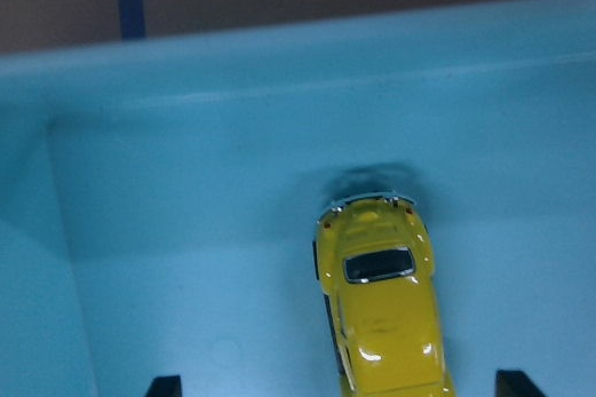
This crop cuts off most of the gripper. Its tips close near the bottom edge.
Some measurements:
Checking alignment with the yellow beetle car: does the arm go left or right?
A. left
B. right
=> B.
